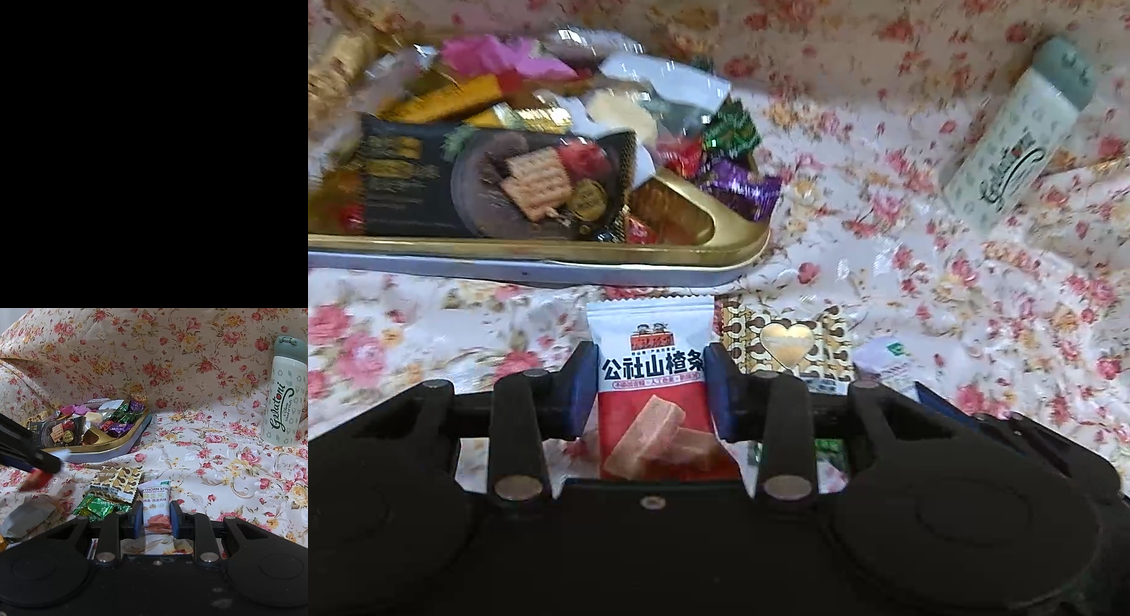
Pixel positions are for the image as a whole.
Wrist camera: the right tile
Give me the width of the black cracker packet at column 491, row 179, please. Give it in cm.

5.1cm.

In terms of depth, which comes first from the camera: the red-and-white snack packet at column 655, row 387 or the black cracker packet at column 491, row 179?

The red-and-white snack packet.

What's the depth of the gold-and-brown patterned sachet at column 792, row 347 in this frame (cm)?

21.2cm.

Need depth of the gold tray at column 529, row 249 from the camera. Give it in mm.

207mm.

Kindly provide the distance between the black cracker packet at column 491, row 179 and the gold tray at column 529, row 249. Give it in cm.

3.7cm.

